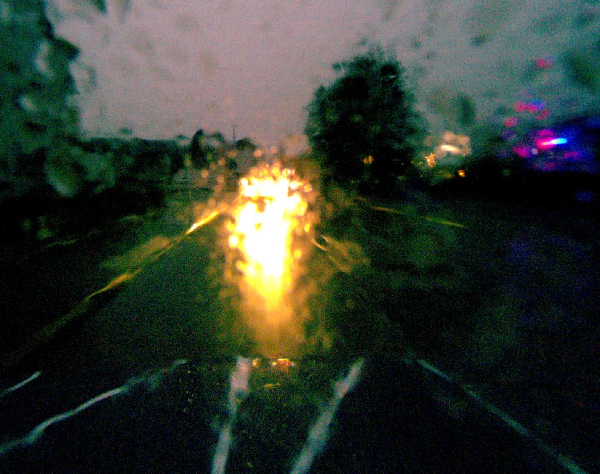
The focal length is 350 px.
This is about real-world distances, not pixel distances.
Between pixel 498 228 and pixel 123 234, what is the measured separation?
12.1 m

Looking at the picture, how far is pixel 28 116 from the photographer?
12.5 m

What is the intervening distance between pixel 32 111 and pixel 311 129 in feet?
124

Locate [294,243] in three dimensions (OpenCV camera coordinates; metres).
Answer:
(-0.23, 0.16, 9.21)

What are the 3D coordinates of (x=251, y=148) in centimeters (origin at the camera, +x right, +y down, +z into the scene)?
(-1046, -1837, 7003)

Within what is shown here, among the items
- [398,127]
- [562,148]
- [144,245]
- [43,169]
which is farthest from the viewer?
[398,127]

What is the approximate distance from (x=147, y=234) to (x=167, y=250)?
2.41 metres

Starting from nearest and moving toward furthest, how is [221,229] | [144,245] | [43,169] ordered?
[144,245] < [221,229] < [43,169]

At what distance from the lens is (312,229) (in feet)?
35.9

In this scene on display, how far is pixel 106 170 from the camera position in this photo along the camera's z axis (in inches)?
975

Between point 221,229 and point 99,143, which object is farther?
point 99,143

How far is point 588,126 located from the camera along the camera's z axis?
17021 mm

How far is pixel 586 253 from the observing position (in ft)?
29.9

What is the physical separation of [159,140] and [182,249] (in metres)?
53.0

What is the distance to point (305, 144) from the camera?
4968cm

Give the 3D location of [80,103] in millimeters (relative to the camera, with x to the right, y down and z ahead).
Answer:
(-5032, -2993, 6913)

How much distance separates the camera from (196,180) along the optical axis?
51.0 meters

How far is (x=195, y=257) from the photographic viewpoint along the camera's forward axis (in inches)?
298

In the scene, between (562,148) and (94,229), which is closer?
(94,229)

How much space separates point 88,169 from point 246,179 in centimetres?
4888

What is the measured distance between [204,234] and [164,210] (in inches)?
265

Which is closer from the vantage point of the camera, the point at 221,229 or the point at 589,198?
the point at 221,229

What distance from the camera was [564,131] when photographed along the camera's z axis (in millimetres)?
18371
